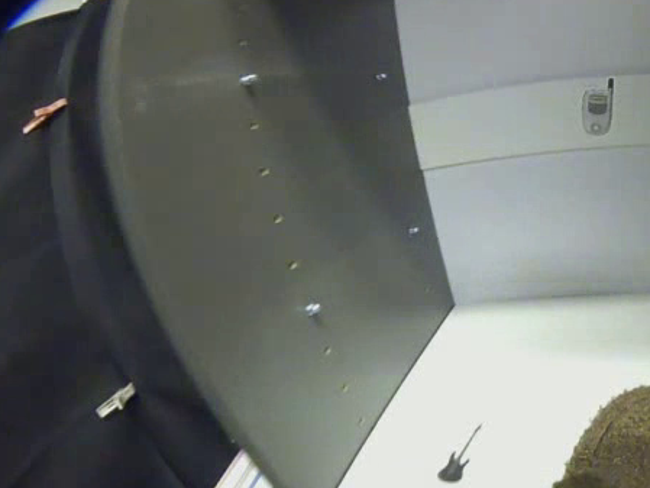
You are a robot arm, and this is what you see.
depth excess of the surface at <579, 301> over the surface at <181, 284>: 16 cm
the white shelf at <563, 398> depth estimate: 27 cm
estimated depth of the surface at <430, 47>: 41 cm
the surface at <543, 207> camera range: 40 cm
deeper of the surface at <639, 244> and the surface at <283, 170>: The surface at <639, 244>
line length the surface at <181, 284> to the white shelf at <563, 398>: 25 cm
